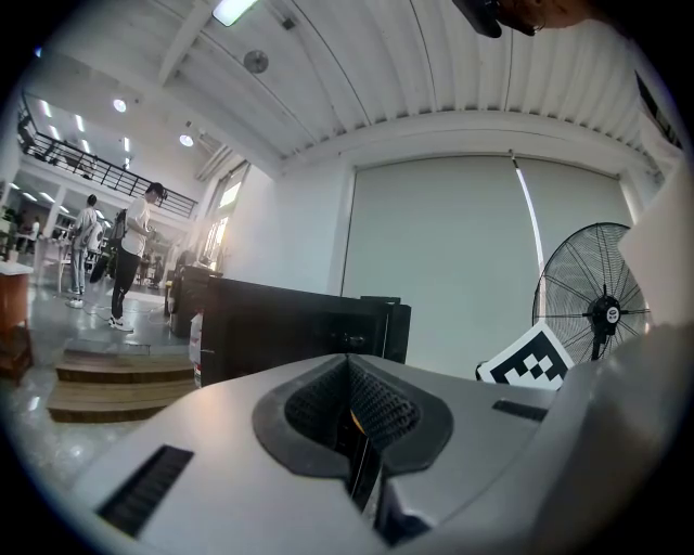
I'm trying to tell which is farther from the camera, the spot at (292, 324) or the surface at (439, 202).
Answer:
surface at (439, 202)
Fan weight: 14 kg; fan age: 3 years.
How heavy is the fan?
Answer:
The fan weighs 14 kg.
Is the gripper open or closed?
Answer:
Nearly closed
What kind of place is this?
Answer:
It is a large indoor hall with white walls and a high ceiling.
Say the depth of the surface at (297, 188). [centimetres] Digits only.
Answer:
199
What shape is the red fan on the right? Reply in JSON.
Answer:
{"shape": "round", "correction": "the fan is black, not red"}
